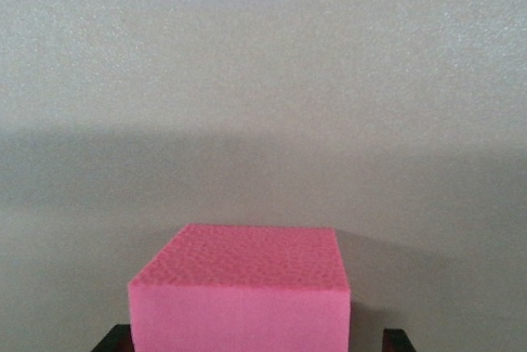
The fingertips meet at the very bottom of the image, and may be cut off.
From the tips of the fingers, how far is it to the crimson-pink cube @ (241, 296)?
6.4 cm
